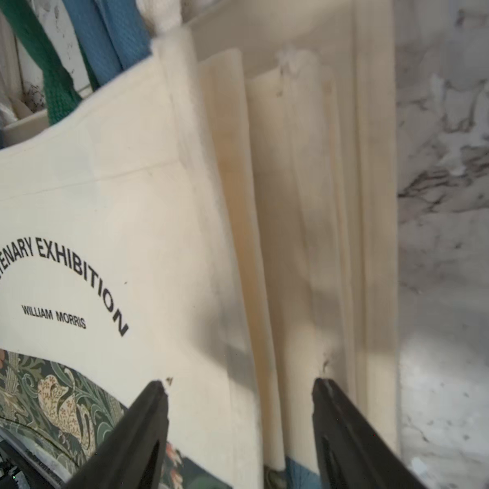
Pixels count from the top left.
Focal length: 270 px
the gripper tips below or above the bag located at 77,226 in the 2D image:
Below.
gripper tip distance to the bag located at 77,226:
105 mm.
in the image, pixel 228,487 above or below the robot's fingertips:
Below.
